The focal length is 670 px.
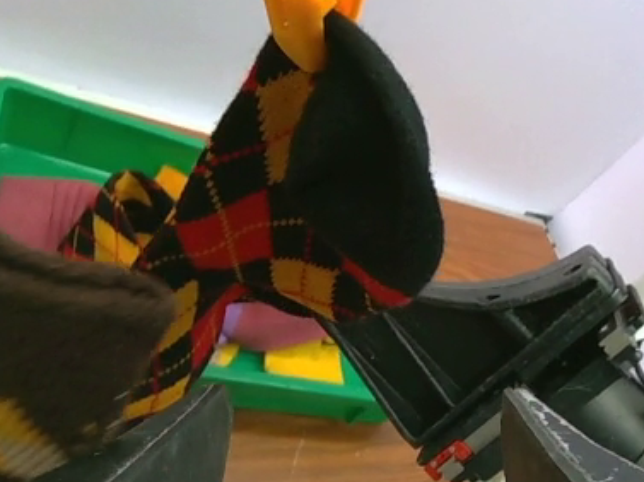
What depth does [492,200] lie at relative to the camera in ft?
3.253

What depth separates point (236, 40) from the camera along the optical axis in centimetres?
69.8

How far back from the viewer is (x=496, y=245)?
899mm

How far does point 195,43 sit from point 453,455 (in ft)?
1.817

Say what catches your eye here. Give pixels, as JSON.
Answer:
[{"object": "argyle sock", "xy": [304, 170]}]

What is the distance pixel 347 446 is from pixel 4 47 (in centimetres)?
47.6

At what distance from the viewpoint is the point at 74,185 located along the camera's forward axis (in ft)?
1.798

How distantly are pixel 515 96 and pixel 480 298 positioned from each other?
64.6cm

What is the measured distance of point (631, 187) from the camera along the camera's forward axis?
0.962 metres

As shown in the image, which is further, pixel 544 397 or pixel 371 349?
pixel 371 349

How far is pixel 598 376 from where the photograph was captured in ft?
0.719

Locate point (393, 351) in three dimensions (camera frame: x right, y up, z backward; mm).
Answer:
(29, -44, -265)

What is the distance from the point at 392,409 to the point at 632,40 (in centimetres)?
72.3

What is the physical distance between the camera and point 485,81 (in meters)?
0.808

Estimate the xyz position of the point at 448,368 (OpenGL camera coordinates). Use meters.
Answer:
(0.050, -0.050, -0.255)

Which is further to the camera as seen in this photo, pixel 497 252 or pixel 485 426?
pixel 497 252

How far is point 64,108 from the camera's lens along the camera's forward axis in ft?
1.860

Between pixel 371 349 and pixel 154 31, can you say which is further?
pixel 154 31
